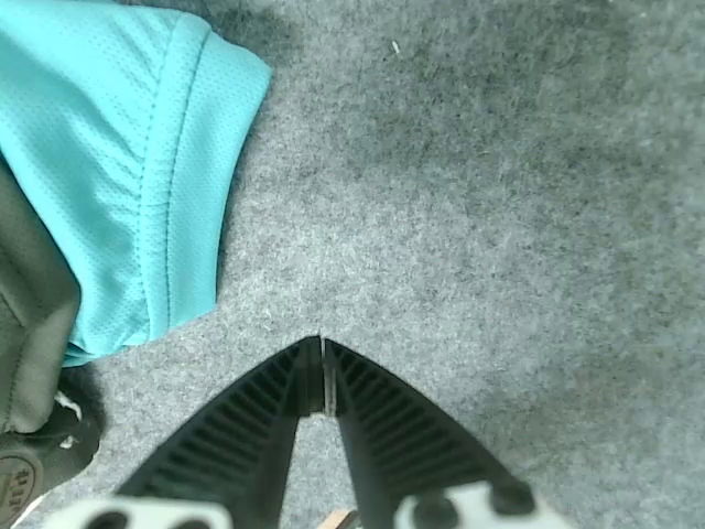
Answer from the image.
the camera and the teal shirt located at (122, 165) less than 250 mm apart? yes
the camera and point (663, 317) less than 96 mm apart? no
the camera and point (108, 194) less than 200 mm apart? yes
